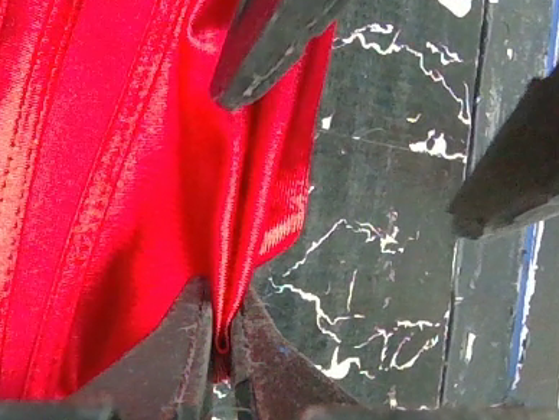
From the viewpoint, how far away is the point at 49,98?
15.7 centimetres

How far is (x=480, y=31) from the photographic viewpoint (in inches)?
11.91

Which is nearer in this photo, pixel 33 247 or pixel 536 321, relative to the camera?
pixel 33 247

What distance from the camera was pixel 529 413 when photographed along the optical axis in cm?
3.5

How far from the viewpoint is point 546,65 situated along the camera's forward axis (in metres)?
0.350

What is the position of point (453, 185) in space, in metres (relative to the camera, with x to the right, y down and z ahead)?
(0.081, -0.011, 0.299)

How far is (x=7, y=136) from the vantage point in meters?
0.150

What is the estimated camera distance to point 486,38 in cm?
30.7

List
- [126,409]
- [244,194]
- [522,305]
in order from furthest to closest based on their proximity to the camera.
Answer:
[522,305] > [244,194] > [126,409]

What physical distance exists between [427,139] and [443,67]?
33 millimetres

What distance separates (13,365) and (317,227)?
0.123 meters

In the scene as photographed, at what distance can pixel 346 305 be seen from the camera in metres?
0.253

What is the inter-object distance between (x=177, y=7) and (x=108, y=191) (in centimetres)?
5.3

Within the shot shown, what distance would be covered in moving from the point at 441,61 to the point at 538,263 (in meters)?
0.143

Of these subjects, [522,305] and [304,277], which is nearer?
[304,277]

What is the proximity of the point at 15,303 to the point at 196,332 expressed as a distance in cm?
6.9

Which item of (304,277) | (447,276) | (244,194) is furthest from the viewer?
(447,276)

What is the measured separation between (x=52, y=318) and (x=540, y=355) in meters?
0.309

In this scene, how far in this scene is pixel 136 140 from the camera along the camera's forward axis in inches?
6.43

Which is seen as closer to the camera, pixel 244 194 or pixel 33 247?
pixel 244 194

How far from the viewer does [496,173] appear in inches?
5.71

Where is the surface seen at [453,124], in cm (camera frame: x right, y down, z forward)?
(7.9, -3.9, 29.4)

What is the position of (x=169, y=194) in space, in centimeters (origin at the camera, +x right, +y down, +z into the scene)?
(-2.9, -0.4, 16.0)
